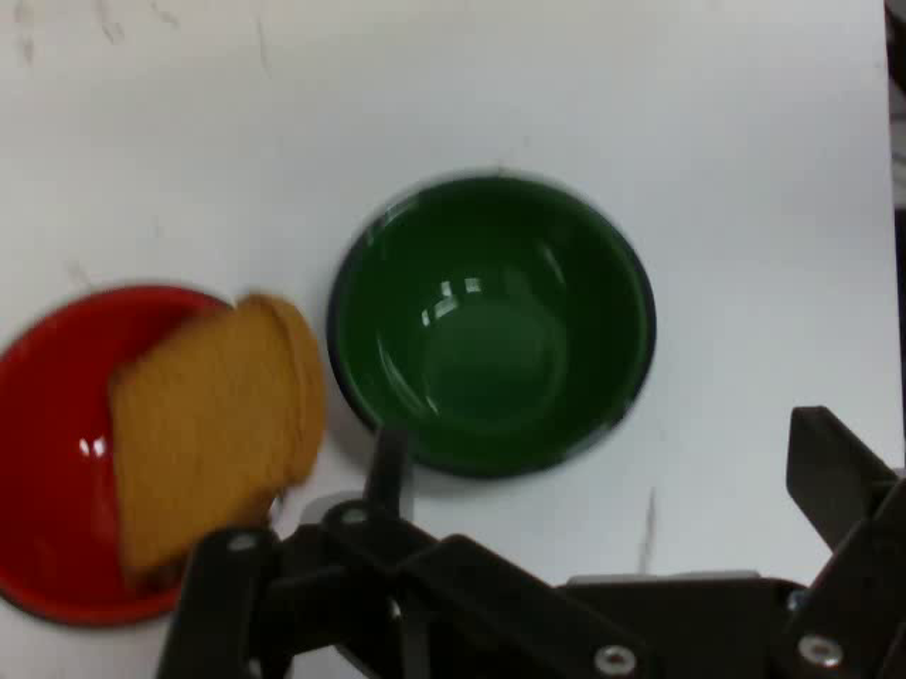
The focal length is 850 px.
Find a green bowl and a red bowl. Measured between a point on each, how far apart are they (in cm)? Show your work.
Green bowl: at (493, 323), depth ≈ 44.0 cm
Red bowl: at (58, 468), depth ≈ 40.2 cm
Offset in the image plane ≈ 21.5 cm
Depth offset = 44.0 - 40.2 = 3.8 cm
Distance = sqrt(offset in the image plane^2 + depth offset^2) = sqrt(21.5^2 + 3.8^2) = 21.8 cm
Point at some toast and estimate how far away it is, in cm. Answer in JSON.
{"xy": [213, 425], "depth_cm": 39.3}
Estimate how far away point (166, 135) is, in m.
0.512
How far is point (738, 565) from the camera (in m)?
0.401
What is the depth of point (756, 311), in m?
0.456
